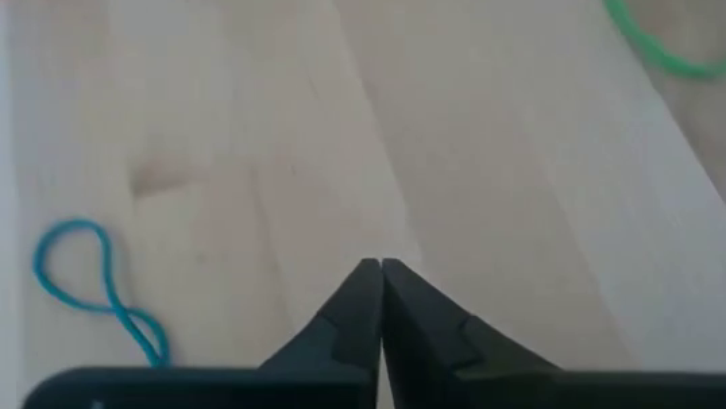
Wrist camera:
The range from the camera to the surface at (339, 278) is 0.14 meters.
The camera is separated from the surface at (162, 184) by 0.16 meters.
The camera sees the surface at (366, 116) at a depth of 0.16 meters.
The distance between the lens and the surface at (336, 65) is 0.17 meters.
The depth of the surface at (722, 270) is 0.13 meters.
